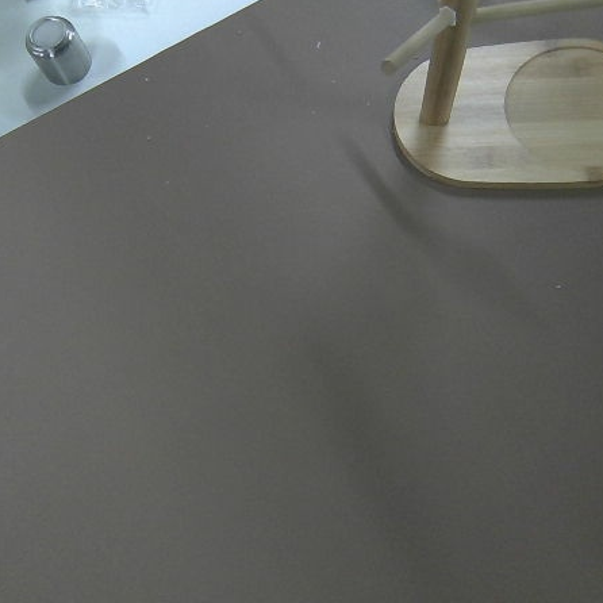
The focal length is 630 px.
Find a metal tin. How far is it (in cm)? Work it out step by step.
Position in the image: (56, 47)
Endpoints: (36, 65), (79, 36)
Span in pixels = sqrt((79 - 36)**2 + (65 - 36)**2) = 52 px
True span ~ 5.6 cm
Depth = focal length * true span / span in pixels = 630 * 5.6 / 52 = 67.8 cm
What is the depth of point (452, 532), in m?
0.429
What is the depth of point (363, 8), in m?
0.583
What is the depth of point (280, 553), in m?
0.436
